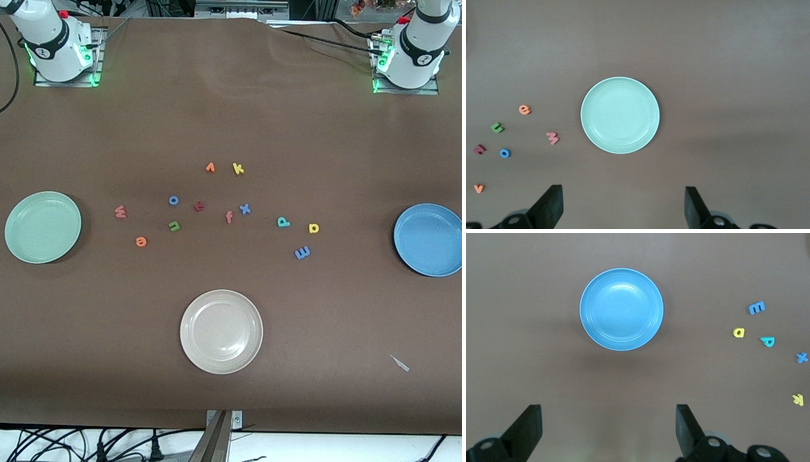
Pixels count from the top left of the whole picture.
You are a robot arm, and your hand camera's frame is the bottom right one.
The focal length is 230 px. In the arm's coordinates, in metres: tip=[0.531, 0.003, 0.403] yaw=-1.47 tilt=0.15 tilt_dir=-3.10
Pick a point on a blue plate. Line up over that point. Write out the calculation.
Blue plate: pixel (621, 308)
Spot straight below the gripper: (620, 310)
Offset right in the image ≈ 0.001 m
Offset up in the image ≈ 0.004 m
Image right, in the arm's axes = (cos(yaw), sin(yaw)) = (cos(-1.47), sin(-1.47)) = (0.101, -0.995)
Image up, in the arm's axes = (-sin(yaw), cos(yaw)) = (0.995, 0.101)
Move = offset right · image right + offset up · image up = 0.001 · (0.101, -0.995) + 0.004 · (0.995, 0.101) = (0.004, -0.001) m
Target = tip + move = (0.531, 0.003) + (0.004, -0.001) = (0.535, 0.002) m
Distance to move = √(0.004² + (-0.001)²) = 0.004 m
Already lined up (within 0.02 m)? 0.004 < 0.02, so yes
